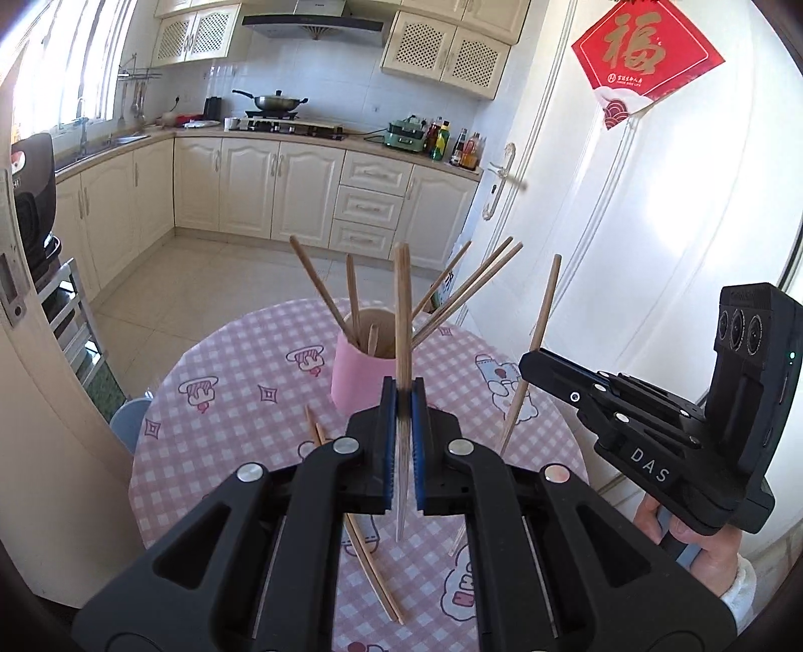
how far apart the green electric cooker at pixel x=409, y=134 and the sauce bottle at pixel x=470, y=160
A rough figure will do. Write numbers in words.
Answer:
Four hundred six millimetres
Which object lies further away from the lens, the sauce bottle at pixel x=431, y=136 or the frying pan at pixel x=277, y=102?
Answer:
The sauce bottle
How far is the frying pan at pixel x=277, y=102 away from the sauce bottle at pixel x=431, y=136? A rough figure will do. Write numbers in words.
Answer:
One thousand sixty-five millimetres
